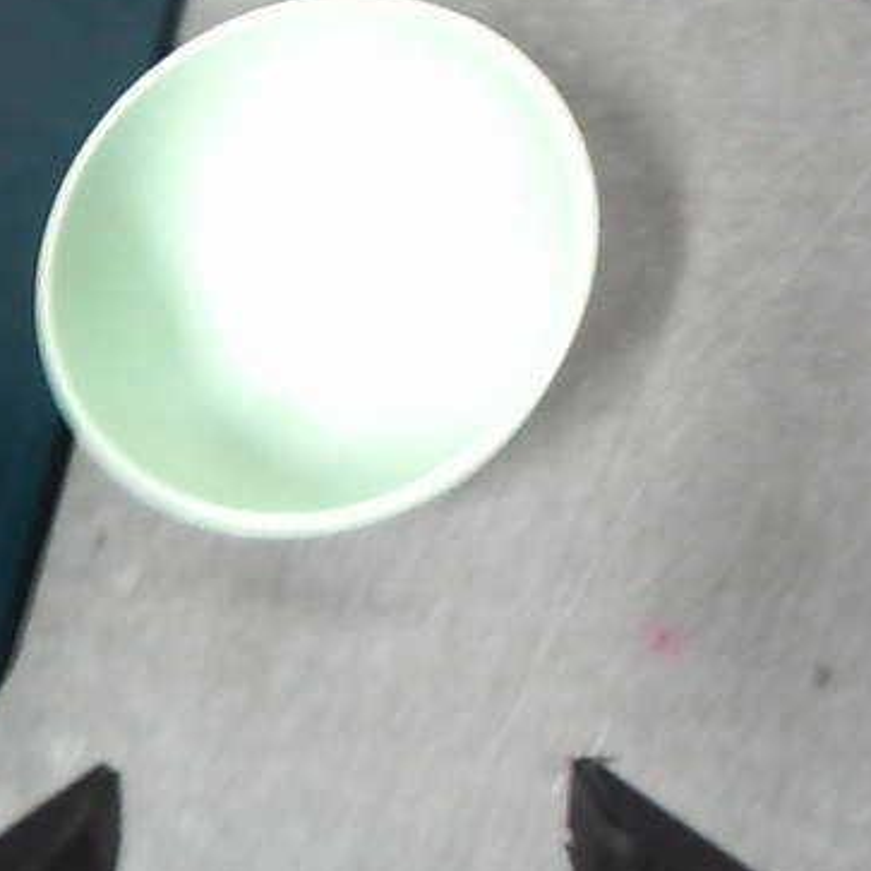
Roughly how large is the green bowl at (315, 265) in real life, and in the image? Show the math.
True span ≈ 13.8 cm
Edge pixels: (109, 472), (525, 56)
Span in the image = sqrt((525 - 109)^2 + (472 - 56)^2) = 588 px
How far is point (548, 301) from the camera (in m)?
0.255
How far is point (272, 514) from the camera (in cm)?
24.9
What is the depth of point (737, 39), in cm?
30.2
